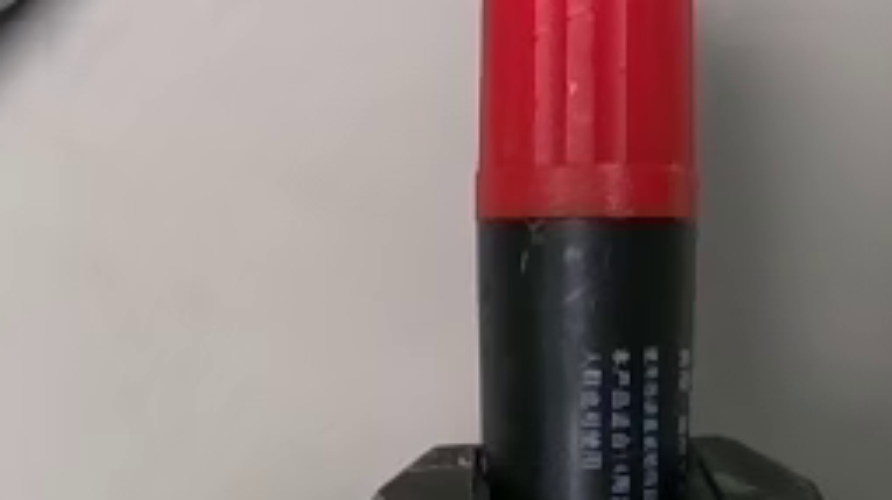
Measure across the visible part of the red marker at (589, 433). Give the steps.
Actual size ≈ 1.6 cm
Opposite edges: (484, 433), (683, 433)
Size in the image = 683 - 484 = 199 px
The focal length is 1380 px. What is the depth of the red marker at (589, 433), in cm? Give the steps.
Distance = focal length × actual size / size in the image = 1380 × 1.6 / 199 = 11.1 cm
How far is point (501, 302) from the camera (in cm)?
11.2
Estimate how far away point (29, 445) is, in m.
0.156
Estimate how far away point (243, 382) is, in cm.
15.8
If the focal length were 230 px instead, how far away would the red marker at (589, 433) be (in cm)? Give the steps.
Distance = focal length × actual size / size in the image = 230 × 1.6 / 199 = 1.8 cm
